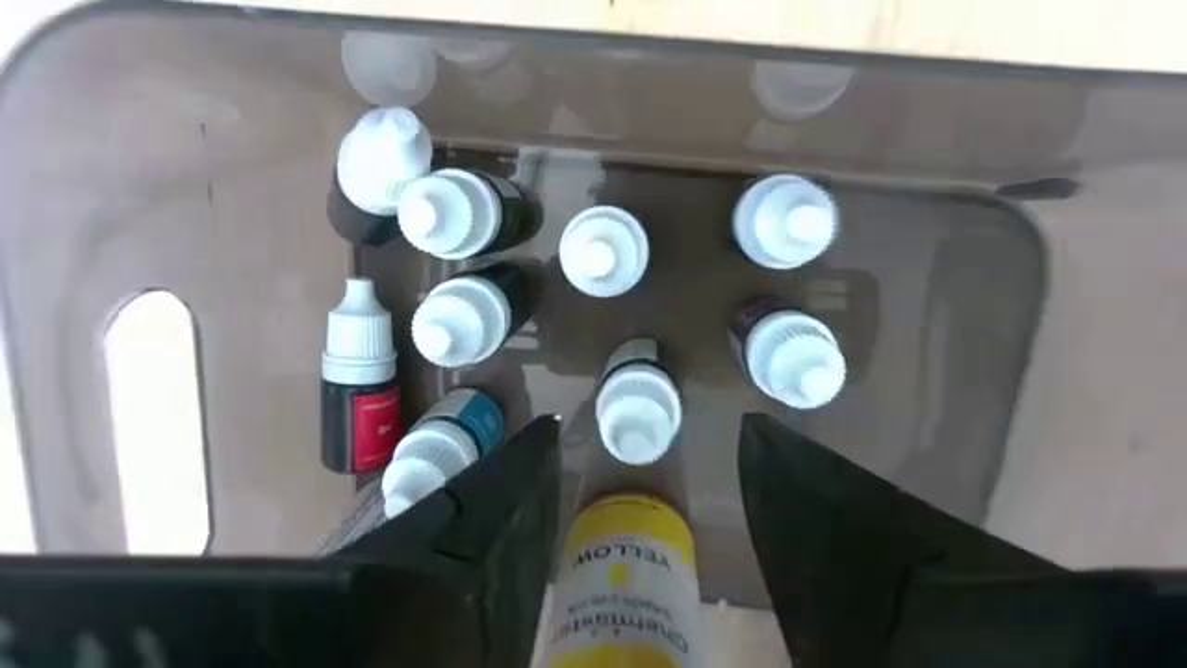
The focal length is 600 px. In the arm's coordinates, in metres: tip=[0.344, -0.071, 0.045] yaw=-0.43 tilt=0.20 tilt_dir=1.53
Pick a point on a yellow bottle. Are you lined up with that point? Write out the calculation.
Yellow bottle: at (625, 565)
Going straight down, the gripper lands at: (654, 431)
Error right in the image: about -0.006 m
Error up in the image: about -0.033 m
Image right, in the arm's axes = (cos(yaw), sin(yaw)) = (cos(-0.43), sin(-0.43)) = (0.909, -0.417)
Image up, in the arm's axes = (-sin(yaw), cos(yaw)) = (0.417, 0.909)
Move = error right * image right + error up * image up = -0.006 * (0.909, -0.417) + (-0.033) * (0.417, 0.909) = (-0.019, -0.027) m
Target = tip + move = (0.344, -0.071) + (-0.019, -0.027) = (0.325, -0.098) m
Distance to move = sqrt((-0.019)^2 + (-0.027)^2) = 0.033 m
Lined up (within 0.02 m)? 0.033 >= 0.02, so no
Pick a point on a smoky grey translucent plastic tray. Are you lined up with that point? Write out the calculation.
Smoky grey translucent plastic tray: at (928, 242)
Going straight down, the gripper lands at: (654, 431)
Error right in the image: about 0.068 m
Error up in the image: about 0.036 m
Image right, in the arm's axes = (cos(yaw), sin(yaw)) = (cos(-0.43), sin(-0.43)) = (0.909, -0.417)
Image up, in the arm's axes = (-sin(yaw), cos(yaw)) = (0.417, 0.909)
Move = error right * image right + error up * image up = 0.068 * (0.909, -0.417) + 0.036 * (0.417, 0.909) = (0.077, 0.004) m
Target = tip + move = (0.344, -0.071) + (0.077, 0.004) = (0.421, -0.067) m
Distance to move = sqrt(0.077^2 + 0.004^2) = 0.077 m
Lined up (within 0.02 m)? 0.077 >= 0.02, so no
